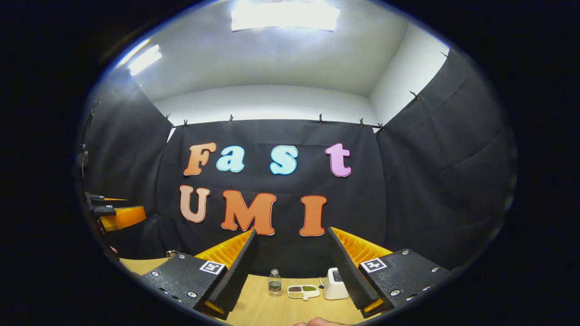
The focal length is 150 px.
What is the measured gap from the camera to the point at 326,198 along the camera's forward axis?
2.708 ft

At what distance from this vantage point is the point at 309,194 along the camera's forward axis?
83.4 centimetres

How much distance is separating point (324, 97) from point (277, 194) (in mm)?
1825

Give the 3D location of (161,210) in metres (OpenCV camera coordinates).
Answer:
(-0.922, 0.282, 0.782)

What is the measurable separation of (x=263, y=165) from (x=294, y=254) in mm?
631

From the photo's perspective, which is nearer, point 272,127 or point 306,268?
point 306,268

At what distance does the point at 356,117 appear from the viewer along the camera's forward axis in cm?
174.9

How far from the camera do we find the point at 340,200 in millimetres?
819

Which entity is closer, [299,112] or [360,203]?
[360,203]

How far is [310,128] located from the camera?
97.5 centimetres

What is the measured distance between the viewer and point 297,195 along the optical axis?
0.834m

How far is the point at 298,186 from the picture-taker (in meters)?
0.847

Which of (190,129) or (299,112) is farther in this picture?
(299,112)

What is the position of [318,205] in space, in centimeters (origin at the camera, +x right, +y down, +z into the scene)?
(17.8, 17.9, 81.4)

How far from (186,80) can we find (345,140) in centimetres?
265.1

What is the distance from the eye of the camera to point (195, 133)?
100.8 centimetres

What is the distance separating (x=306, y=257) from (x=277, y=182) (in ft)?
1.726

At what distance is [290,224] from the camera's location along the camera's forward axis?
790 millimetres

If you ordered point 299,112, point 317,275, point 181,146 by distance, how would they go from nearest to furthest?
point 317,275 < point 181,146 < point 299,112

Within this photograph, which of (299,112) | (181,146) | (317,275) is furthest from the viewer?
(299,112)

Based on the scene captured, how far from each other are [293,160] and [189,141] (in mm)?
850

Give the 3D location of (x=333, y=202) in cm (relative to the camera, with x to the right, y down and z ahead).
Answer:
(26.8, 16.2, 81.8)

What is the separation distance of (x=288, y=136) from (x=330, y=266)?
3.180 ft
